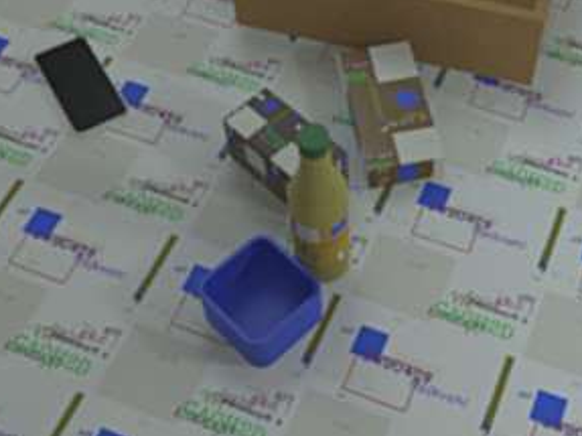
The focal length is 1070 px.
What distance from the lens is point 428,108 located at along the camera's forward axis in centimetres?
122.4

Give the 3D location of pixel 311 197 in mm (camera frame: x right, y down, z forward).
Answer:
(19, -19, 1028)

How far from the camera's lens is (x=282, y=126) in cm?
117.8

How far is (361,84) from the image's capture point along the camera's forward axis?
1.248m

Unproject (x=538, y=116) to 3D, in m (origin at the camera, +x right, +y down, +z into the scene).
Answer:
(0.296, -0.120, 1.254)

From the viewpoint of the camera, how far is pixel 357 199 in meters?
1.211

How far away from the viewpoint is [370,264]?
1168mm

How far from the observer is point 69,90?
1.308m

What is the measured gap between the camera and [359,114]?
48.22 inches

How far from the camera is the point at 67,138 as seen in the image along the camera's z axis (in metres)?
1.281

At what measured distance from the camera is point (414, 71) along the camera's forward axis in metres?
1.252
